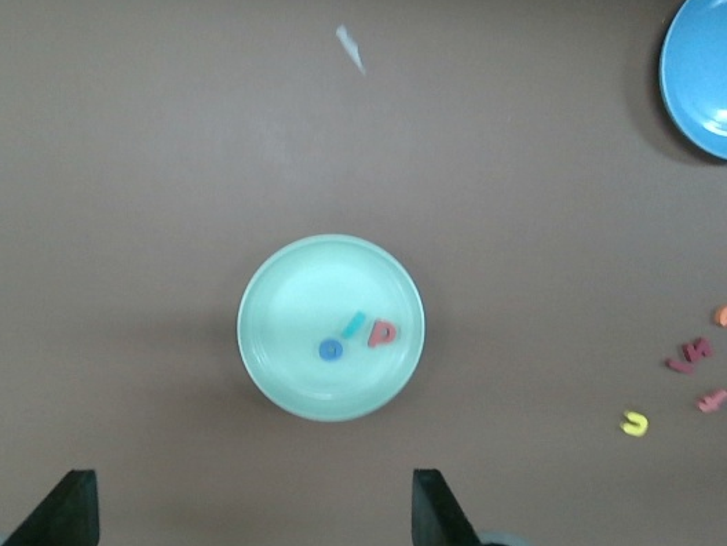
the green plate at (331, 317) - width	19.6 cm
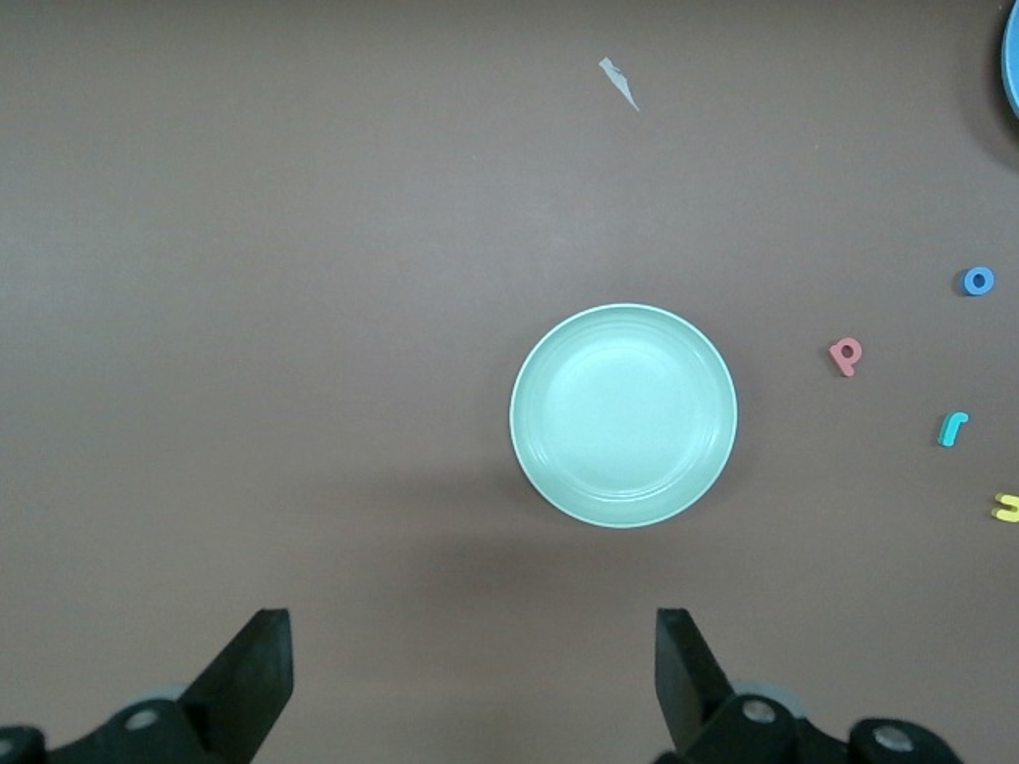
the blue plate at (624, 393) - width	19.7 cm
